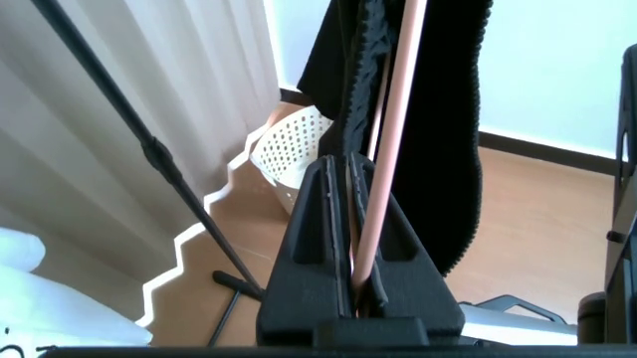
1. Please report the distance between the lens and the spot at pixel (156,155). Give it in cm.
Approximately 48.7 cm.
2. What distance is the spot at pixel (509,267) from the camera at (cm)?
Approximately 127.8 cm.
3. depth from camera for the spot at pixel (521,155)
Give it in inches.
Approximately 63.2 in.
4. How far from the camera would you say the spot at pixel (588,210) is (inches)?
Approximately 54.3 in.
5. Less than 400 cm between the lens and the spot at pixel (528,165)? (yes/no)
Yes.
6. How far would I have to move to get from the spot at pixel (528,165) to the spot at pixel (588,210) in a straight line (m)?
Approximately 0.311 m.
